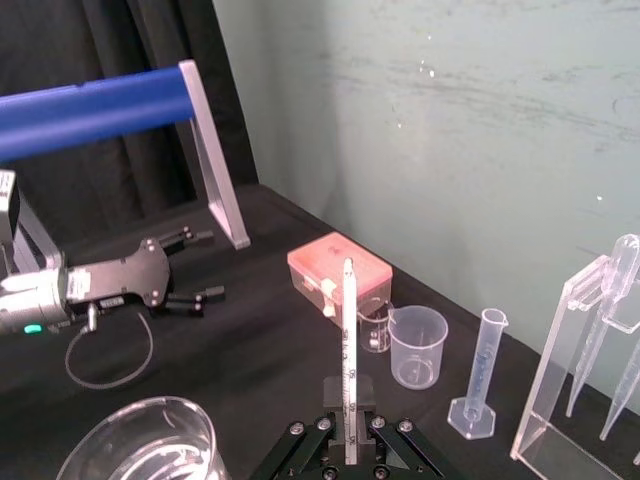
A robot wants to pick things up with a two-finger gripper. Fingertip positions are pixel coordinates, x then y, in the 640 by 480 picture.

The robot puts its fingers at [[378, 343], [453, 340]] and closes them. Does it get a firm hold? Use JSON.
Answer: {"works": true}

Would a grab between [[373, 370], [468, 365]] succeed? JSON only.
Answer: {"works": false, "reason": "blocked"}

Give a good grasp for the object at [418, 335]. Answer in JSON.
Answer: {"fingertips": [[381, 345], [452, 348]]}

